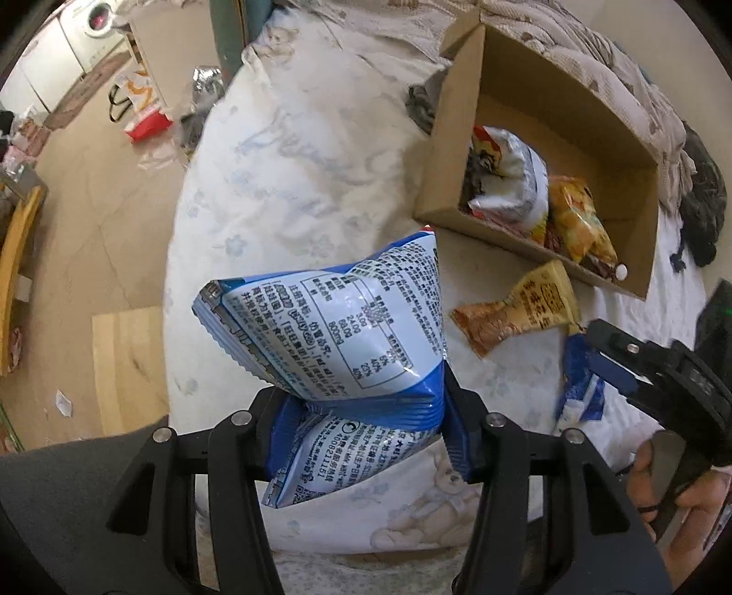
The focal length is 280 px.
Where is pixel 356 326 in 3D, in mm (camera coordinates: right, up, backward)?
(-3, -8, -72)

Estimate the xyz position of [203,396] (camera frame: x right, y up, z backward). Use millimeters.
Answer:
(-129, -81, -184)

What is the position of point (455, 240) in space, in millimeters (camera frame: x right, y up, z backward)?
(84, 50, -258)

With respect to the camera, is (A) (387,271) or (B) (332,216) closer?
(A) (387,271)

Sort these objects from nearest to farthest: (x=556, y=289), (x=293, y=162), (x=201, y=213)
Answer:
(x=556, y=289)
(x=201, y=213)
(x=293, y=162)

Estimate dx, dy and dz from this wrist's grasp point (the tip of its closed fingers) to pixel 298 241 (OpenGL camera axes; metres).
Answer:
(-0.057, 0.078, -0.097)

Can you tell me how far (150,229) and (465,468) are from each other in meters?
0.941

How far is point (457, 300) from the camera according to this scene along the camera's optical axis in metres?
0.246

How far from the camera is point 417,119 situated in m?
0.287

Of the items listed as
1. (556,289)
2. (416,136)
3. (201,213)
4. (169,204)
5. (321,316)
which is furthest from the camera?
(169,204)

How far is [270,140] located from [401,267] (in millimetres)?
245

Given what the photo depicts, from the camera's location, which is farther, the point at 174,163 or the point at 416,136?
the point at 174,163

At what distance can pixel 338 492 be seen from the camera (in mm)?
181

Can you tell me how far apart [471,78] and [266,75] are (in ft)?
0.842

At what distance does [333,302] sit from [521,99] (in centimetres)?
32.2

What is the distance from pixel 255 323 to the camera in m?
0.069

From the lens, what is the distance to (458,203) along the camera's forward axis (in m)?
0.161

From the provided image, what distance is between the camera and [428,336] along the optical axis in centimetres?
8.5

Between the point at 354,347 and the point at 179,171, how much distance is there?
964 millimetres

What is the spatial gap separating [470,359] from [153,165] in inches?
42.13

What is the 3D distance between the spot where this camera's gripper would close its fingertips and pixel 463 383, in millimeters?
136

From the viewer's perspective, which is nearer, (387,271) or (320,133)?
(387,271)

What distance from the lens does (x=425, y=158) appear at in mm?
270

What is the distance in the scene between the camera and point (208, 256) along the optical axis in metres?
0.214

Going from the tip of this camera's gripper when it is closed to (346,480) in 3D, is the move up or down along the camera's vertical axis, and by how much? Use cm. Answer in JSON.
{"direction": "down", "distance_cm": 2.8}

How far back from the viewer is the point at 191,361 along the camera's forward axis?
0.622 feet

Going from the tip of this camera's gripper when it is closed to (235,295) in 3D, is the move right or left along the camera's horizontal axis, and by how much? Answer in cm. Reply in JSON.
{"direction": "left", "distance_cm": 3.4}
